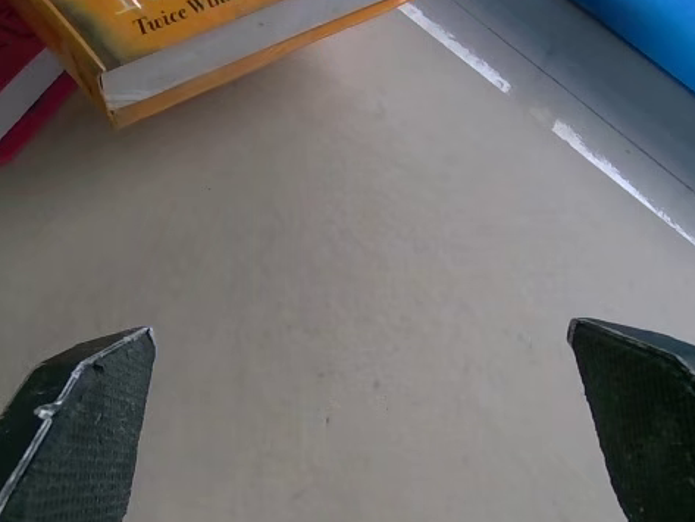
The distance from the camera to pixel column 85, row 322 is 16.9 centimeters.
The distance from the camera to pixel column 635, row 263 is 25.0 centimeters.
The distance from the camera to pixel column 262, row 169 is 21.5 centimeters.
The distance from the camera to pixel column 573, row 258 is 24.2 centimeters.
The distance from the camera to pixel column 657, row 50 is 30.5 centimeters.
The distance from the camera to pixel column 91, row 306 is 17.3 centimeters.
